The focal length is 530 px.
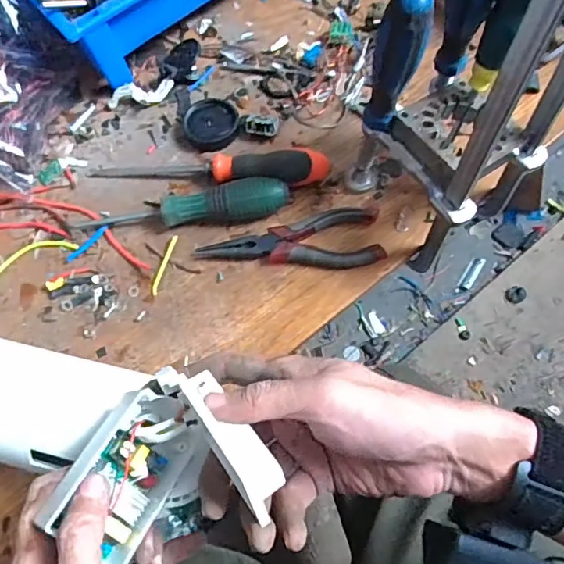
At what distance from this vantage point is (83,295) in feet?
1.472

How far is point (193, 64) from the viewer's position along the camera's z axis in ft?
1.720

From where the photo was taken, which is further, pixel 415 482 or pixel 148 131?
pixel 148 131

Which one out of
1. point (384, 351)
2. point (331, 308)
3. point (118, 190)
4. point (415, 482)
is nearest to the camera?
point (415, 482)

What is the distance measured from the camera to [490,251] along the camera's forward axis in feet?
4.036

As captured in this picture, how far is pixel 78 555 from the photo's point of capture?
0.239 metres

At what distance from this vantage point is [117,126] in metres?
0.525

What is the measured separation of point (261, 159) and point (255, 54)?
0.152 meters

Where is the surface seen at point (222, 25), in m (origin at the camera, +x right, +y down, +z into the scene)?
(-0.064, -0.276, 0.567)

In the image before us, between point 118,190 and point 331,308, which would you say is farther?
point 118,190

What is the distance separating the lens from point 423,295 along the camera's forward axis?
1198 mm

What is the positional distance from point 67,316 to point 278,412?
25.4cm

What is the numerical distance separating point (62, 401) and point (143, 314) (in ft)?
0.341

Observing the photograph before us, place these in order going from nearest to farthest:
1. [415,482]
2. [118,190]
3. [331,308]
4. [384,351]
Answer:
[415,482], [331,308], [118,190], [384,351]

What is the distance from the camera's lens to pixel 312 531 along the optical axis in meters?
0.984

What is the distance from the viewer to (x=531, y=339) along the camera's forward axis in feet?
3.687

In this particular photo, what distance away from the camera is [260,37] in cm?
56.1

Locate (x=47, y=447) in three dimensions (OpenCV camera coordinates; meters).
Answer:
(-0.149, 0.105, 0.335)

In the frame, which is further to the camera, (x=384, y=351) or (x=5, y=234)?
(x=384, y=351)

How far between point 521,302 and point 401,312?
0.844ft

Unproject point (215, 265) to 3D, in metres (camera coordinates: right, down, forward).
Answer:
(-0.057, -0.014, 0.454)

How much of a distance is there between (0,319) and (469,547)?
0.392m

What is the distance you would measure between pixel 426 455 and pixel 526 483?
0.055 m
